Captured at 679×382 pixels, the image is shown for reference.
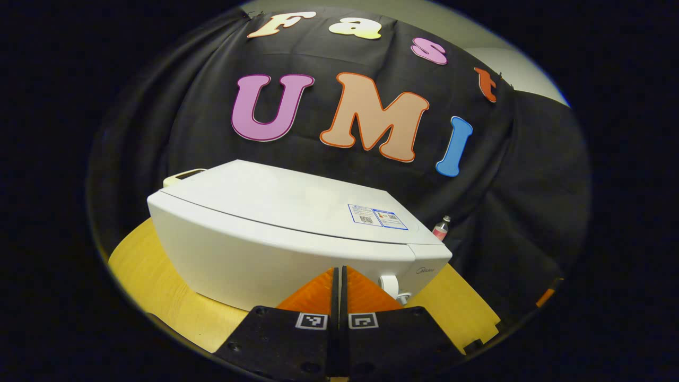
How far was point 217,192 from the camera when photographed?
0.562 feet

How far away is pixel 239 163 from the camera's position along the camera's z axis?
0.316 meters

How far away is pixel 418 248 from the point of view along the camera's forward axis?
17.4cm

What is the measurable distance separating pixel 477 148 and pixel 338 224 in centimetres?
78.4

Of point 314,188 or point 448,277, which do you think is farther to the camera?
point 448,277

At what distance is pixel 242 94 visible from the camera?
44.4 cm

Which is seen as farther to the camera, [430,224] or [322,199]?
[430,224]

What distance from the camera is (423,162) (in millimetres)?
560

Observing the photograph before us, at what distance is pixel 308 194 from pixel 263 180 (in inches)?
3.28

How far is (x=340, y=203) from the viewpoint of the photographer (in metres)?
0.245

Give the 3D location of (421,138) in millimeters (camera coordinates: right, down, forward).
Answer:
(295, -227, 525)

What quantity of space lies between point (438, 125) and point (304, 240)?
644 mm

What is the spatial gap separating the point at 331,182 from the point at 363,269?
229 millimetres

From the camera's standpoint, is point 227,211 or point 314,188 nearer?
point 227,211

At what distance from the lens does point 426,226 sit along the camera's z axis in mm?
659

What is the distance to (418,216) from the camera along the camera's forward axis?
0.642 meters

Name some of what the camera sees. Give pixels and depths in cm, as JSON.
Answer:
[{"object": "closed microwave oven", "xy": [297, 233], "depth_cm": 14.9}]

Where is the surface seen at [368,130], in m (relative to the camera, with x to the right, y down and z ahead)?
(0.092, -0.233, 0.499)
